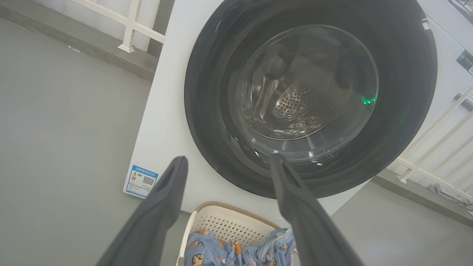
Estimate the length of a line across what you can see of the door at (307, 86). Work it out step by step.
Physical size ≈ 45.3 cm
Opposite edges: (184, 86), (435, 86)
Apparent size = 435 - 184 = 251 px
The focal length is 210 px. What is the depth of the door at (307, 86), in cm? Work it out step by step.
Depth = focal length * physical size / apparent size = 210 * 45.3 / 251 = 37.9 cm
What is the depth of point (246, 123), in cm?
48.2
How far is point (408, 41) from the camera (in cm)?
33.6
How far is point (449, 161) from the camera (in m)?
1.403
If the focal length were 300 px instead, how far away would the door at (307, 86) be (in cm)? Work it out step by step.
Depth = focal length * physical size / apparent size = 300 * 45.3 / 251 = 54.1 cm
